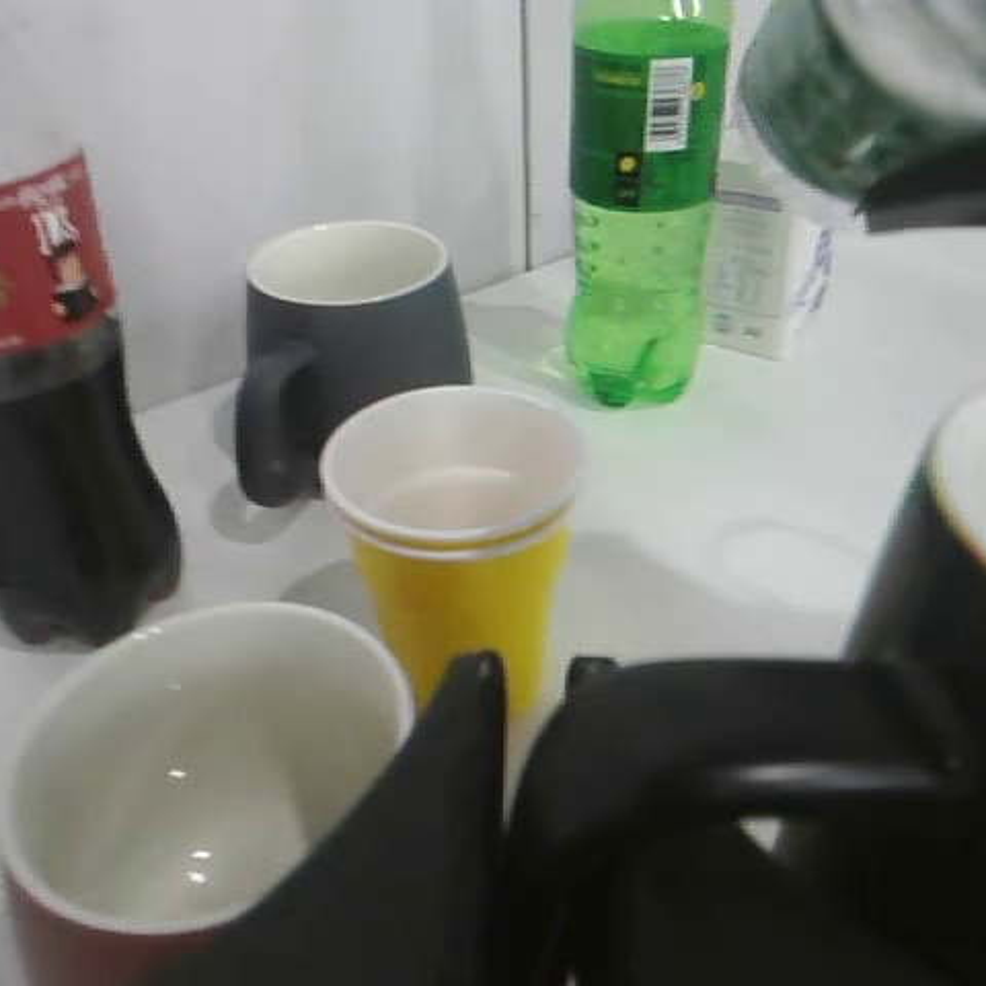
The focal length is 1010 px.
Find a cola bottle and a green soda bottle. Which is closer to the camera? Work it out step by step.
Cola bottle: pixel (19, 370), depth ≈ 27.7 cm
Green soda bottle: pixel (646, 183), depth ≈ 39.5 cm
Compare the depths: 27.7 < 39.5
Closer: cola bottle
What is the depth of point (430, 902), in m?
0.070
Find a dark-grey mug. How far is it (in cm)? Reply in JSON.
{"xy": [356, 331], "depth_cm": 36.1}
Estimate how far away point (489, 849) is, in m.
0.081
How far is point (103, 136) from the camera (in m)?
0.405
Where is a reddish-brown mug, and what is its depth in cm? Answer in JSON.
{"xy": [183, 802], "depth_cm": 24.3}
